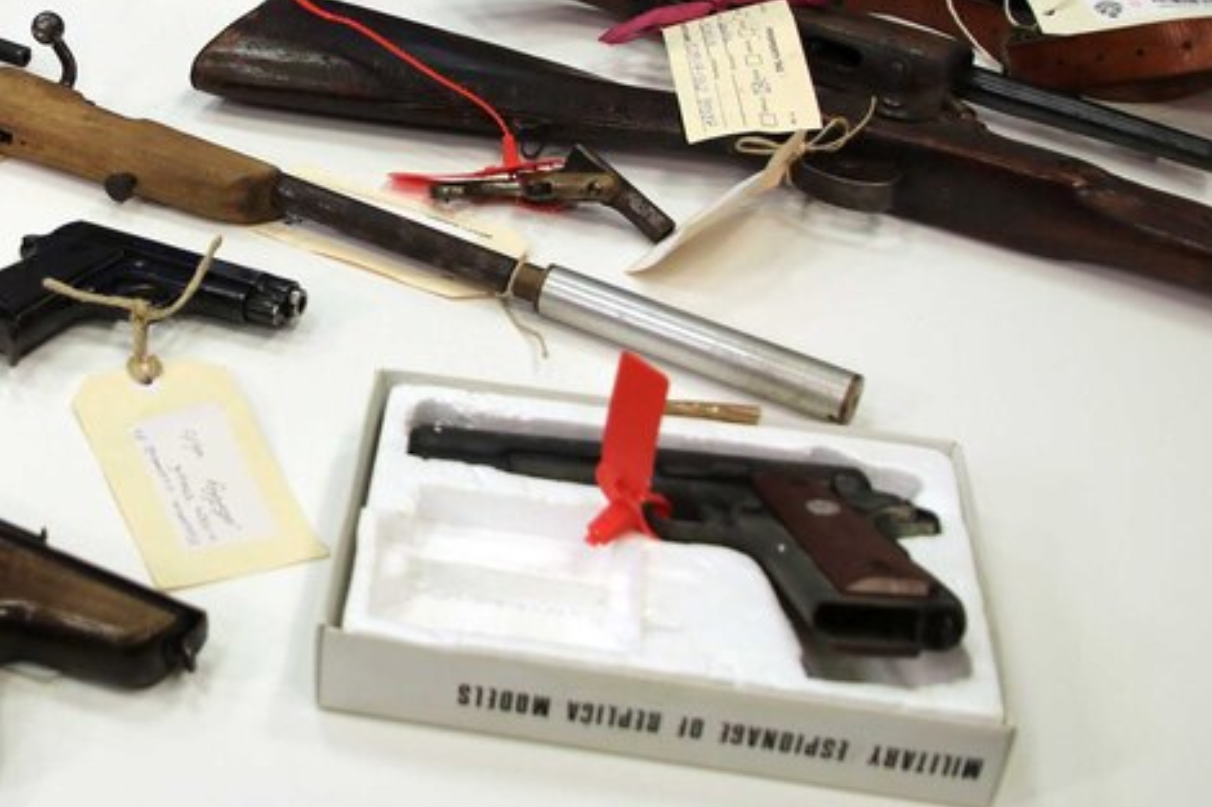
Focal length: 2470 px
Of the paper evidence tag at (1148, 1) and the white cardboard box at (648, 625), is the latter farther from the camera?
no

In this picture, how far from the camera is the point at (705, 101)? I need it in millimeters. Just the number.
1245

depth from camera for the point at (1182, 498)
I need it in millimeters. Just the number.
1065

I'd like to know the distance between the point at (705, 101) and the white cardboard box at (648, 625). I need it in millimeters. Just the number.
373

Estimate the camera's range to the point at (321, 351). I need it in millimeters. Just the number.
1123

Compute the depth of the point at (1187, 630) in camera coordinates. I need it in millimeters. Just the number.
1000

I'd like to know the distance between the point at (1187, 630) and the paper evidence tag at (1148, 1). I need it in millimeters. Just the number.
418

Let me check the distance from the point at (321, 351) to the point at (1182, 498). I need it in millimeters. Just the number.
380

